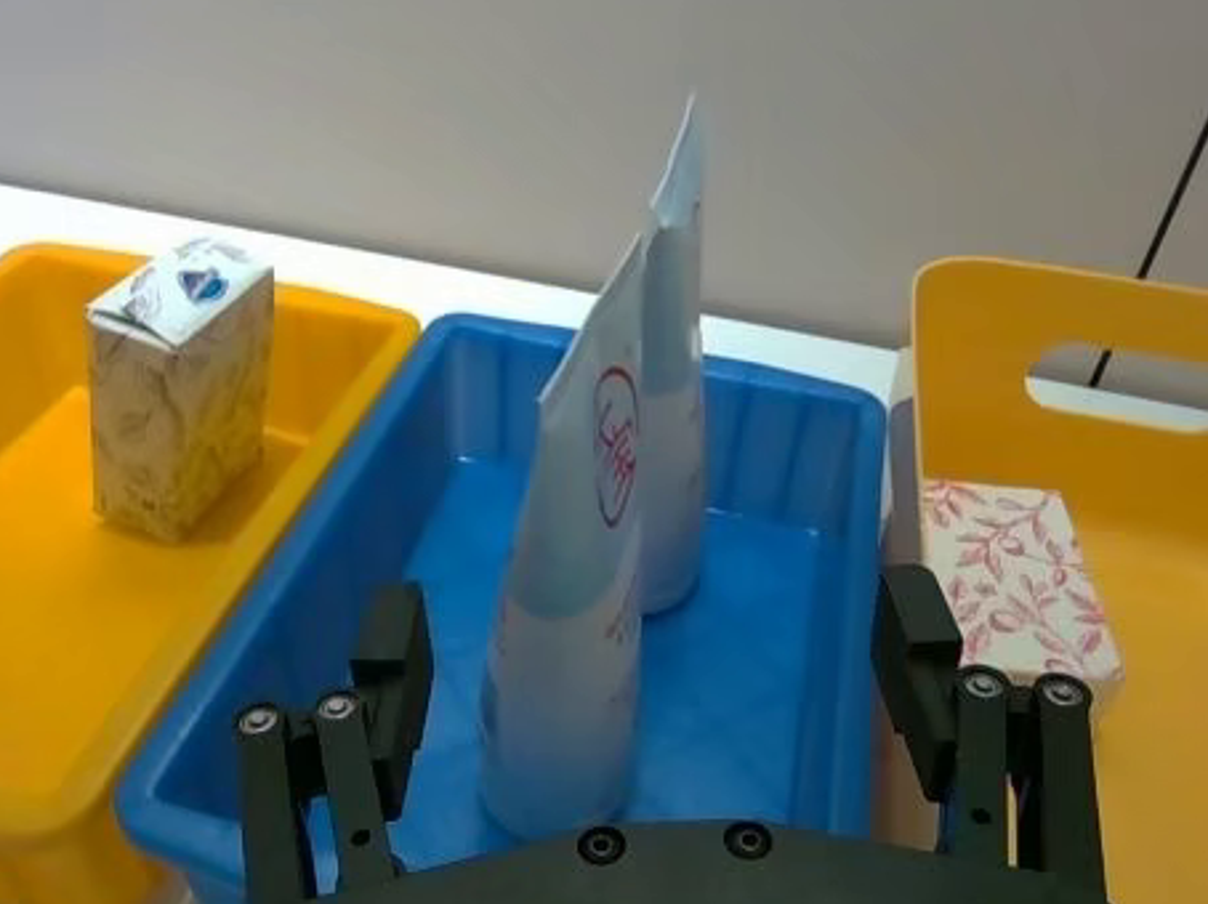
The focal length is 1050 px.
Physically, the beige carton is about eleven centimetres in length.
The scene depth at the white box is thirty-eight centimetres.
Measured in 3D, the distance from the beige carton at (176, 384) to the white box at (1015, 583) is thirty centimetres.
